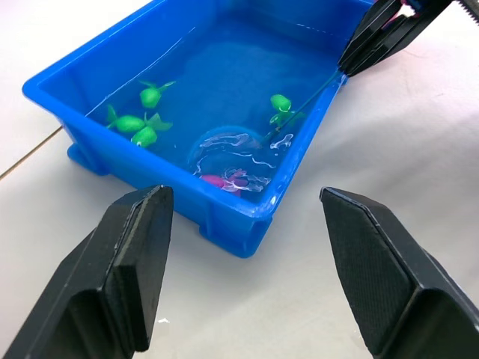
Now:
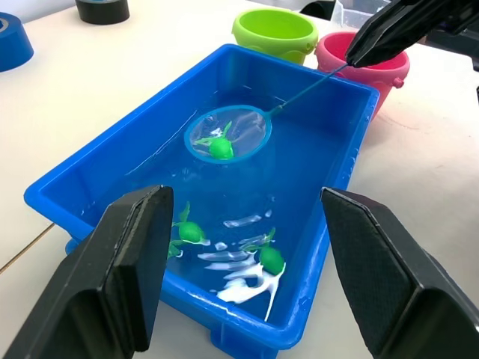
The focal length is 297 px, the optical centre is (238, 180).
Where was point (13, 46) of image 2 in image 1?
out of view
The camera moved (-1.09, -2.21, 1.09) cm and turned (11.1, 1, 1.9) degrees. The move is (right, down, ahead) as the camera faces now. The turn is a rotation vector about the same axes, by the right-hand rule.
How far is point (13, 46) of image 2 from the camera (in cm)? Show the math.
Same point in image 1: out of view, so can't triangulate
Depth by eye ≈ 41.4 cm
